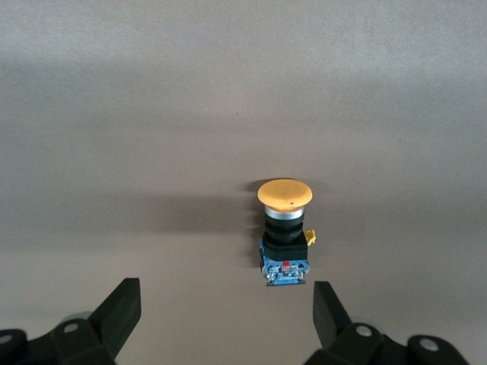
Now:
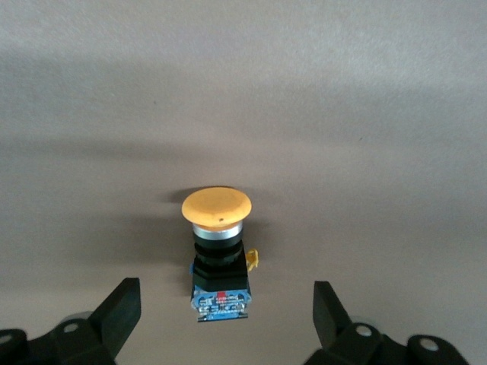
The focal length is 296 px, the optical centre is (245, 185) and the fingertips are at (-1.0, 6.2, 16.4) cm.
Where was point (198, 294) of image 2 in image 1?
[268, 263]
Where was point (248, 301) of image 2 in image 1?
[307, 270]
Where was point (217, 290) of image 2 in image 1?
[283, 260]
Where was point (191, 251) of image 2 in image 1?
[262, 228]
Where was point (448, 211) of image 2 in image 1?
[477, 199]
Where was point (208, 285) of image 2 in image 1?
[276, 256]
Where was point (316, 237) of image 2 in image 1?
[362, 220]
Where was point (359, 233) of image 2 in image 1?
[398, 217]
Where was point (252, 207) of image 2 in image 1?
[312, 195]
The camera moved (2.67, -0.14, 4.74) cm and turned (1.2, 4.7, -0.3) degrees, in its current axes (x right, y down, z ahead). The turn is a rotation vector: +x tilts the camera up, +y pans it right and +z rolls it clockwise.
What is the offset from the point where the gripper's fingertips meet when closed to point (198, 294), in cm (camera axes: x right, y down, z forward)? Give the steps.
In image 1: (268, 263)
Lens distortion: small
Corrected for the turn = (268, 263) rotated by (-1.2, -4.7, 0.3) degrees = (243, 269)
Disparity in x = 243 - 198 = 45 px
Pixels from centre = 243 - 245 = -2 px
Depth = (focal length * move right - pixels from centre * move ahead) / disparity = (296 * 2.67 - (-2) * 4.74) / 45 = (790.32 - (-9.48)) / 45 = 799.8 / 45 = 17.8 cm
Right of the camera = (x - centre x) * depth / focal length = (198 - 245) * 17.8 / 296 = -2.8 cm
Down from the camera = (y - centre y) * depth / focal length = (294 - 185) * 17.8 / 296 = 6.6 cm
Offset = (right, down, depth) - fingertips = (-2.8, 6.6, 17.8) - (-1.0, 6.2, 16.4) = (-1.8, 0.4, 1.4) cm
Between the fingers? maybe
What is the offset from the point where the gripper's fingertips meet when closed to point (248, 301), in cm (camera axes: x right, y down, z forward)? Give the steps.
In image 1: (307, 270)
Lens distortion: small
Corrected for the turn = (307, 270) rotated by (-1.2, -4.7, 0.3) degrees = (282, 276)
Disparity in x = 282 - 248 = 34 px
Pixels from centre = 282 - 245 = 37 px
Depth = (focal length * move right - pixels from centre * move ahead) / disparity = (296 * 2.67 - 37 * 4.74) / 34 = (790.32 - 175.38) / 34 = 614.94 / 34 = 18.1 cm
Right of the camera = (x - centre x) * depth / focal length = (248 - 245) * 18.1 / 296 = 0.2 cm
Down from the camera = (y - centre y) * depth / focal length = (301 - 185) * 18.1 / 296 = 7.1 cm
Offset = (right, down, depth) - fingertips = (0.2, 7.1, 18.1) - (-1.0, 6.2, 16.4) = (1.2, 0.9, 1.7) cm
Between the fingers? no
